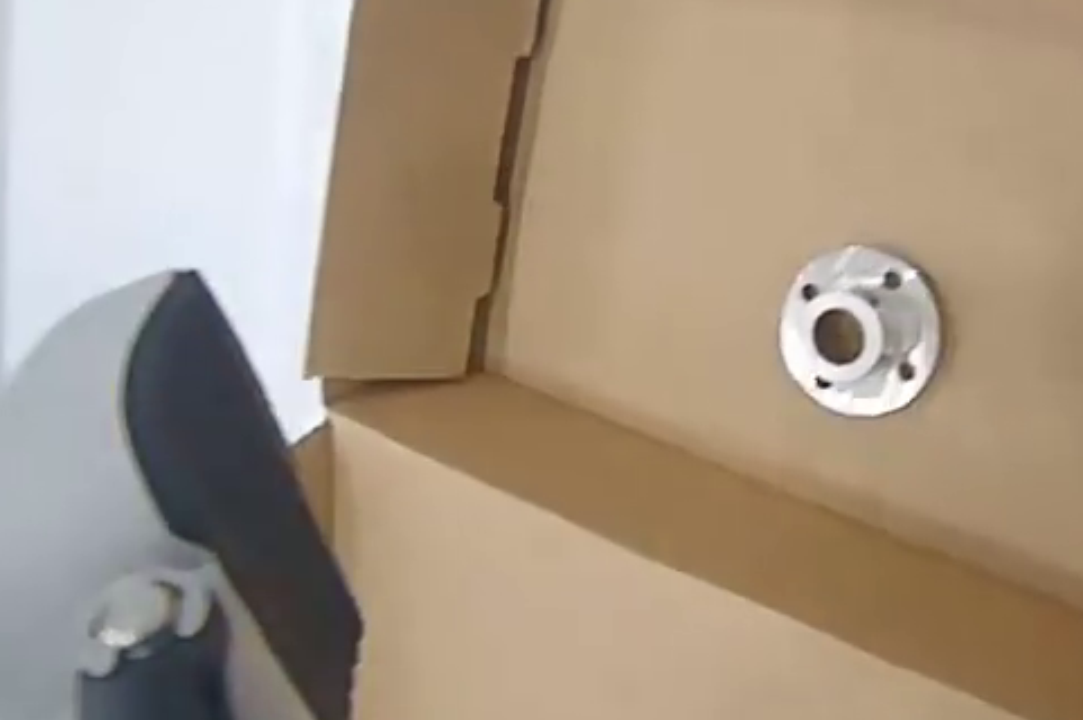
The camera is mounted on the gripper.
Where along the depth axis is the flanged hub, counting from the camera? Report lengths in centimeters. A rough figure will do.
Roughly 34 cm from the viewpoint.

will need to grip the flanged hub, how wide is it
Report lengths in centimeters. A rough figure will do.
roughly 5 cm

